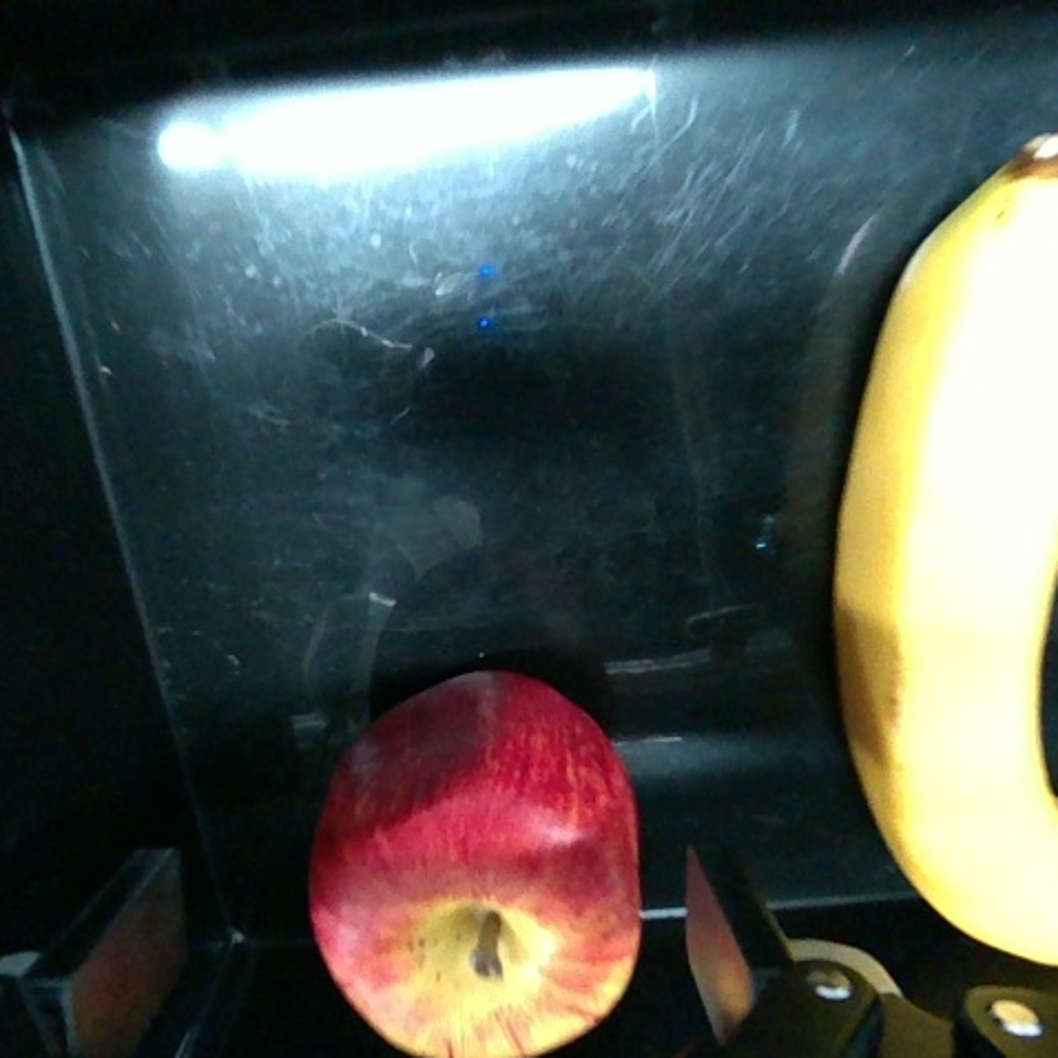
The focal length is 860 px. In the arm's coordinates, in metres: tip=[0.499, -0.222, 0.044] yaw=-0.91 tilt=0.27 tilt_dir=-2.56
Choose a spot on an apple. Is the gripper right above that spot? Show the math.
Apple: pixel (474, 864)
Spot straight below the gripper: (440, 865)
Error right in the image: about 0.008 m
Error up in the image: about 0.008 m
Image right, in the arm's axes = (cos(yaw), sin(yaw)) = (cos(-0.91), sin(-0.91)) = (0.614, -0.790)
Image up, in the arm's axes = (-sin(yaw), cos(yaw)) = (0.790, 0.614)
Move = error right * image right + error up * image up = 0.008 * (0.614, -0.790) + 0.008 * (0.790, 0.614) = (0.011, -0.001) m
Goal = tip + move = (0.499, -0.222) + (0.011, -0.001) = (0.510, -0.223) m
Length of the move = sqrt(0.011^2 + (-0.001)^2) = 0.011 m
Lined up (within 0.02 m)? 0.011 < 0.02, so yes
